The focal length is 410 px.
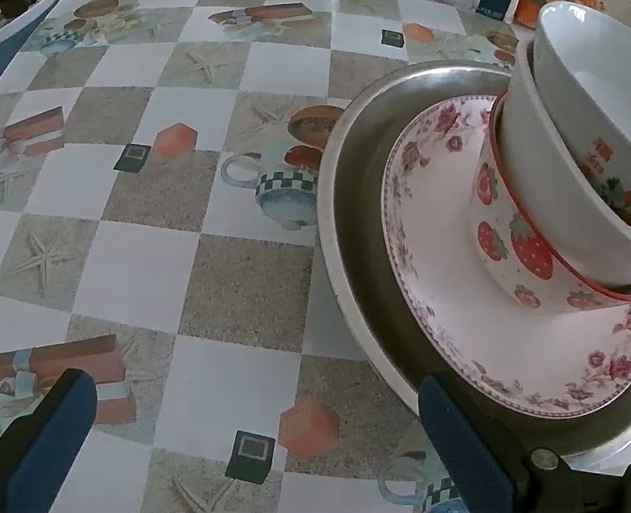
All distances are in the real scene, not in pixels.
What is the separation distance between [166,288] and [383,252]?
12.2 cm

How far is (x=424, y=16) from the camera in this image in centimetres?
35.2

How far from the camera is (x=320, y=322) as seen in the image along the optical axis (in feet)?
0.709

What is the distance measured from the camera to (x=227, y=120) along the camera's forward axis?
0.271 m

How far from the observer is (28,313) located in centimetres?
20.0

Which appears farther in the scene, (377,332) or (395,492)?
(395,492)

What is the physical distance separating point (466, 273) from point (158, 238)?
0.569 feet

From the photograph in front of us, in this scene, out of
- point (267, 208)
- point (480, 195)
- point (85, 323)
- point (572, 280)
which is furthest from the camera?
point (267, 208)

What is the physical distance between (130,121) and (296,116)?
0.402 feet

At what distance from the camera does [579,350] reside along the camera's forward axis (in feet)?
0.600

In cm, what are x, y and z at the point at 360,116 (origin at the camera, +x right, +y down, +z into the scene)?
(2.4, -7.1, 20.1)

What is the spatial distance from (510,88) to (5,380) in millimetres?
297

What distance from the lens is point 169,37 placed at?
312mm

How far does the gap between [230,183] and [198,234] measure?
4.0 centimetres

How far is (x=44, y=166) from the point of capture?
0.245 metres

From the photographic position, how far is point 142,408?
0.614 ft

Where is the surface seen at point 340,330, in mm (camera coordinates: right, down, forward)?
(14, 39, 215)

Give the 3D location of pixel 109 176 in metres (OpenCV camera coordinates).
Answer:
(-0.136, -0.055, 0.245)

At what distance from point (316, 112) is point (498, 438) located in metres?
0.251

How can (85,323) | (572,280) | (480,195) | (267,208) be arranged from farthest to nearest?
(267,208), (85,323), (480,195), (572,280)

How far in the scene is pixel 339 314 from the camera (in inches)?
8.62

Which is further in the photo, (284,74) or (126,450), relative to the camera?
(284,74)

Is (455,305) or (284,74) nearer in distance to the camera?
(455,305)
